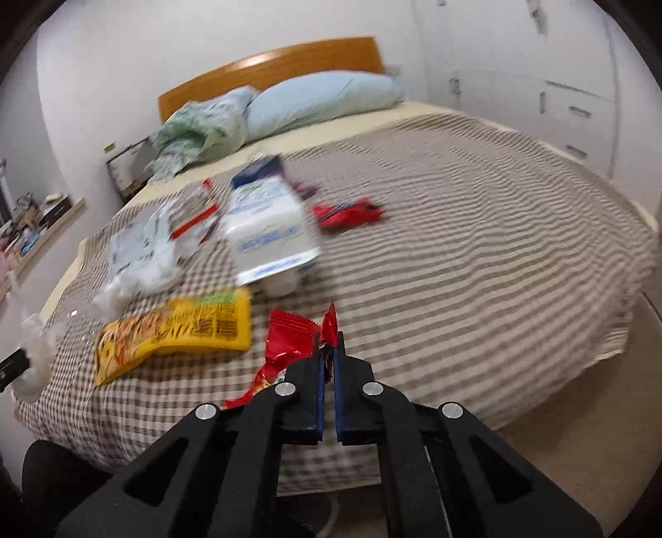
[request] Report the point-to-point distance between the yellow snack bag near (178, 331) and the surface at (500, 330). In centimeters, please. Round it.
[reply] About 28 centimeters apart.
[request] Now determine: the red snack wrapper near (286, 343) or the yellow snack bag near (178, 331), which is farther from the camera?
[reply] The yellow snack bag sits farther back.
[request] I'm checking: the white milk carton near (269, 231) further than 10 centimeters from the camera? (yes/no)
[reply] yes
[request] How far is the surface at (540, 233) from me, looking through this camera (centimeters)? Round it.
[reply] The depth is 24 centimeters.
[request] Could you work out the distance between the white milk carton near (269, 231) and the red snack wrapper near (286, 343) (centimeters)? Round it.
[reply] About 11 centimeters.
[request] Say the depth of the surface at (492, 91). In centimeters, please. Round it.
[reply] It's 100 centimeters away.
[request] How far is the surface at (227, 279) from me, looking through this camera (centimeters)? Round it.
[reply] That's 28 centimeters.
